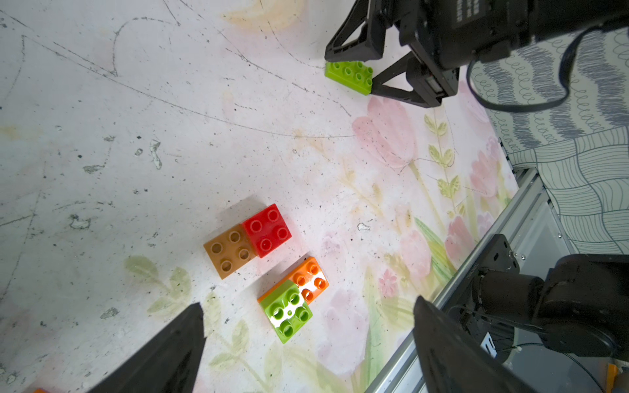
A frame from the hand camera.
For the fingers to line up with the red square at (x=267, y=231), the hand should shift thirty-six millimetres left.
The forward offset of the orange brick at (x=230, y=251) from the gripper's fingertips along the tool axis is eighty-four millimetres.
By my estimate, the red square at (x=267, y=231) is one hundred eighty-six millimetres from the camera.
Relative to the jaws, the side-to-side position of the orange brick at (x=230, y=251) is sixty-eight millimetres left.
